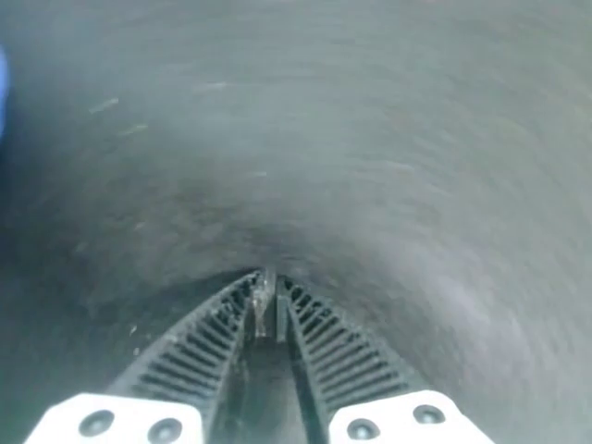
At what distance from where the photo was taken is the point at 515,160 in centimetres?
11.8

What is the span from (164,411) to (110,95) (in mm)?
91

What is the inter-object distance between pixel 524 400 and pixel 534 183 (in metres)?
0.062

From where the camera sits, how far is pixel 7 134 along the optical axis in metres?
0.120

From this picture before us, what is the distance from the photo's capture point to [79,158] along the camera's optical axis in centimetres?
12.6

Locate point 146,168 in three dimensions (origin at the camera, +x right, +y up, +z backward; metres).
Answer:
(-0.050, 0.017, -0.130)

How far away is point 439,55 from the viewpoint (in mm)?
114

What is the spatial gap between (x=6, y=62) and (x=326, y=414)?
0.373 feet

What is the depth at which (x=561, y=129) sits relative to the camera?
0.388 ft

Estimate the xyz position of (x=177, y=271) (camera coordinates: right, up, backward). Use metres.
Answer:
(-0.042, -0.016, -0.135)

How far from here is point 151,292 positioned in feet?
0.442

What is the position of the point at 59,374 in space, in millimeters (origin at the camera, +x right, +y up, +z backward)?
(-78, -48, -132)

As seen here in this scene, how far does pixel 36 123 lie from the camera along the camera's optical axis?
12.2 centimetres

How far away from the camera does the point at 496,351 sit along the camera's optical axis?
0.393 ft

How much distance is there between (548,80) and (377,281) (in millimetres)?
74

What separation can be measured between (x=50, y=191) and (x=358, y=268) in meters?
0.095

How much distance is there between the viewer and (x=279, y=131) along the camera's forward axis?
0.122 meters

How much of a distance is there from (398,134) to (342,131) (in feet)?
0.050
